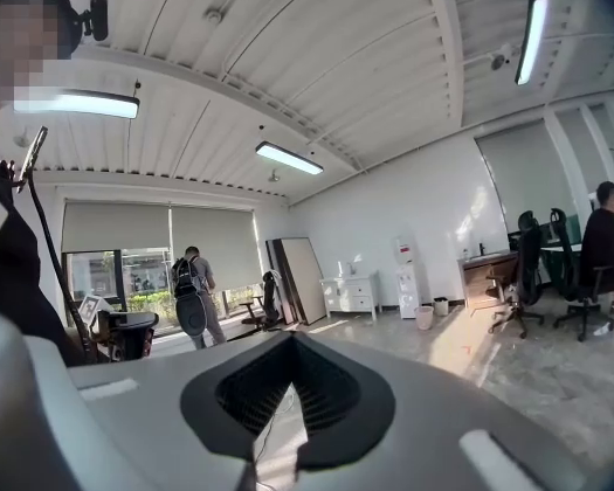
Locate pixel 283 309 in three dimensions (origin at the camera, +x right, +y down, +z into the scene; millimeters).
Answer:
(-486, 1347, 3556)

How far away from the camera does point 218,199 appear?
10.256ft

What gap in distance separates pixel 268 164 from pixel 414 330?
3.45 metres

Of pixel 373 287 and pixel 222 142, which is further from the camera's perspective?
pixel 373 287

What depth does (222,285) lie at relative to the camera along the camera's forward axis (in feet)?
10.03

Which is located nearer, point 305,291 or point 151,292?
point 151,292

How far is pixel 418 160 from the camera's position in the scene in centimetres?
273.5

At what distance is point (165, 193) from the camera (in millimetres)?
2381

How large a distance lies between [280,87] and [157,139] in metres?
1.60

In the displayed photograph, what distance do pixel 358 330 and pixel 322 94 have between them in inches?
129.27

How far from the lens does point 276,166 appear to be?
2.96 metres

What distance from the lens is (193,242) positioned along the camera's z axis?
2792 millimetres

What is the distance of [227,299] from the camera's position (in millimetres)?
3150

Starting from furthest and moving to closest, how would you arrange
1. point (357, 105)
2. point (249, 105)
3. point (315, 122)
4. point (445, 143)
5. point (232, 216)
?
point (232, 216) > point (445, 143) > point (315, 122) > point (357, 105) > point (249, 105)

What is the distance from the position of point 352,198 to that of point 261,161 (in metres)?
1.98

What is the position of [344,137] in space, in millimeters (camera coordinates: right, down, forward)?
(596, -1681, 2472)

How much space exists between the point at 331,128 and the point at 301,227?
2703 mm

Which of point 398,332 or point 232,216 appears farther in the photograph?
point 232,216

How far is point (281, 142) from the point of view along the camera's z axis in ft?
7.63

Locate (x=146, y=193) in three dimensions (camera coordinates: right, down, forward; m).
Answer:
(-2.572, -0.853, 2.148)

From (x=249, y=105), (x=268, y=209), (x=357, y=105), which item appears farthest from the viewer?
(x=268, y=209)

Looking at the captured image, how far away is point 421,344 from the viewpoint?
1.74 m

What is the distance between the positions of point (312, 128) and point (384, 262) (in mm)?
2631
